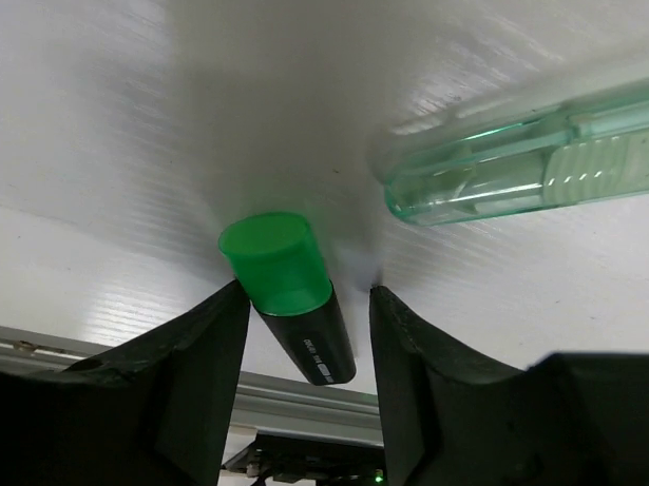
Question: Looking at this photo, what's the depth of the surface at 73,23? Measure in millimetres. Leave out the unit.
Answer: 80

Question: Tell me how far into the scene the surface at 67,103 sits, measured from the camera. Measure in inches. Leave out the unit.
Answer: 3.7

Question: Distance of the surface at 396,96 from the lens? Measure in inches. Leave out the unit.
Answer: 3.7

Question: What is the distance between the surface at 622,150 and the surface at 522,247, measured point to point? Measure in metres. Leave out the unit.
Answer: 0.048

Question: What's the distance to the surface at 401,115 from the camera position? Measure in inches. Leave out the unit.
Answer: 3.8

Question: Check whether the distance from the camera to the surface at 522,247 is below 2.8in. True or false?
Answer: false

